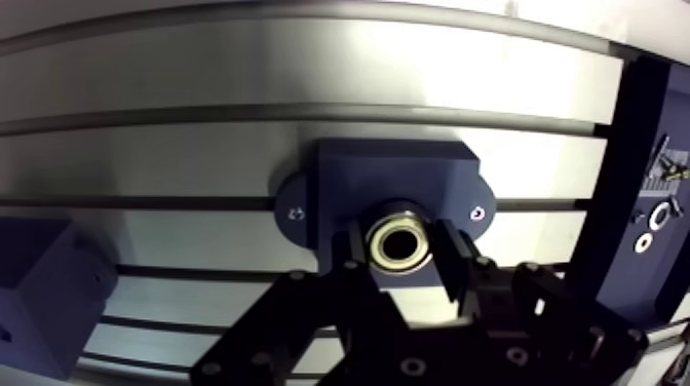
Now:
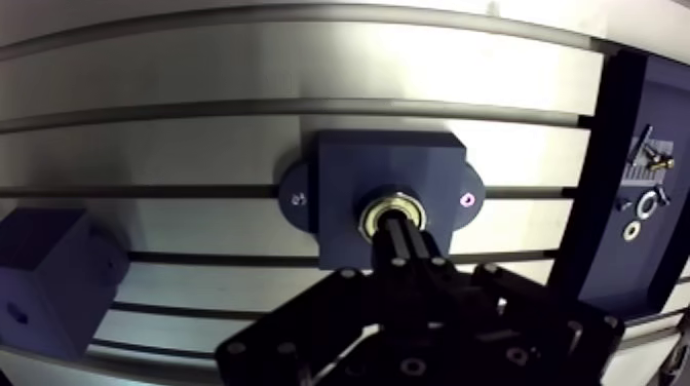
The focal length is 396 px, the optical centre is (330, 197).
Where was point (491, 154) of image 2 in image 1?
[503, 165]
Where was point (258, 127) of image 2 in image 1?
[253, 135]
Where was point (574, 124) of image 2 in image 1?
[590, 133]
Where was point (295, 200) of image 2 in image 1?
[292, 214]
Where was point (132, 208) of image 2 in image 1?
[120, 220]
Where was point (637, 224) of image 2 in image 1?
[649, 236]
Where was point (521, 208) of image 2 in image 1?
[532, 222]
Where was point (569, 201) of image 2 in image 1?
[582, 213]
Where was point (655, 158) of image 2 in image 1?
[671, 169]
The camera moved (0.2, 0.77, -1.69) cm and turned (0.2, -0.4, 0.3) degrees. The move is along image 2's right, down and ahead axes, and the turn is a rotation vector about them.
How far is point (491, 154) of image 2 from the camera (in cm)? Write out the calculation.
Match in image 1: (503, 165)
Lens distortion: too large to triangulate
Depth ≈ 21.6 cm
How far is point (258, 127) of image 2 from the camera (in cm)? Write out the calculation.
Match in image 1: (253, 135)
Lens distortion: small
Corrected for the turn = (253, 135) rotated by (-0.2, 0.4, -0.3) degrees = (256, 137)
Shift in y = 137 - 127 = 10 px
Pixels from centre = 137 - 197 = -60 px
Depth = (focal length · move down - pixels from centre · move ahead) / shift = (396 · 0.77 - (-60) · (-1.69)) / 10 = (304.92 - 101.4) / 10 = 203.52 / 10 = 20.4 cm
